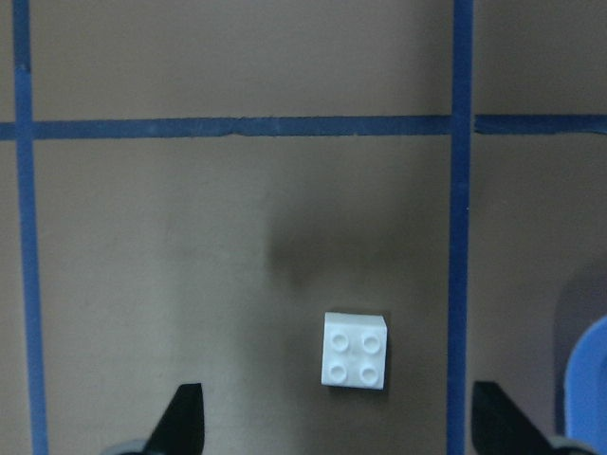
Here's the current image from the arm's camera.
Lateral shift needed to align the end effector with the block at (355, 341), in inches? Right 0.5 inches
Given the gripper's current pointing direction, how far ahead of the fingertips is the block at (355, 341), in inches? Approximately 2.5 inches
